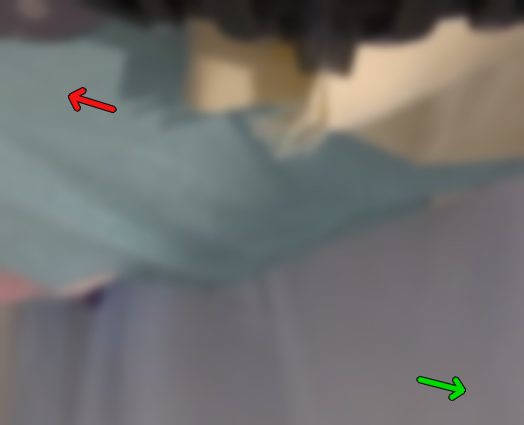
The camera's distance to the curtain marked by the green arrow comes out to 35cm.
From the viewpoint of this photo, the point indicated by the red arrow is 22cm away.
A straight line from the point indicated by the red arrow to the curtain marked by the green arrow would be 35cm long.
